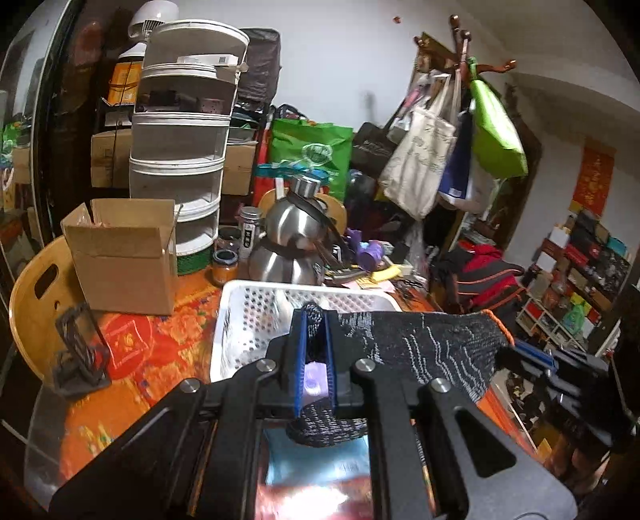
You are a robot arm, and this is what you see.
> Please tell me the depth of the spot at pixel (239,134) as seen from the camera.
~81.2cm.
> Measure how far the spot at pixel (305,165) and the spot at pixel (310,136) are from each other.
~13.5cm.
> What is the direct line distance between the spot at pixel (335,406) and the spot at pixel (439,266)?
~105.1cm.
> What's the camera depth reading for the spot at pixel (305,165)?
~104.2cm.
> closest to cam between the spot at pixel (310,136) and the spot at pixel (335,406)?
The spot at pixel (335,406).
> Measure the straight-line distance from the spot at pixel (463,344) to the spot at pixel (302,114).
~131.8cm.
